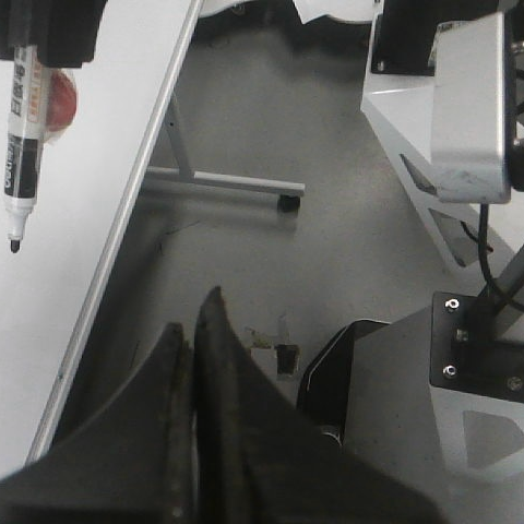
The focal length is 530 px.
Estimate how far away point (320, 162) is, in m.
1.491
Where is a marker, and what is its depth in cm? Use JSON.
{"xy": [26, 117], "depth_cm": 21.6}
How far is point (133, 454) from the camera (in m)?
0.067
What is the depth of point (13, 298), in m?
0.474
